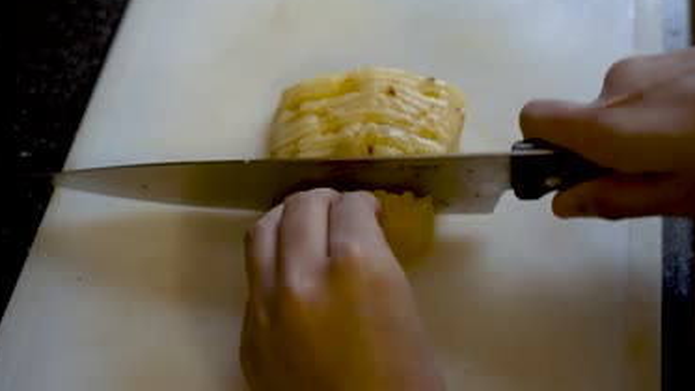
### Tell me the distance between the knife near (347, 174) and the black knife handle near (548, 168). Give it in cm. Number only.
8.3

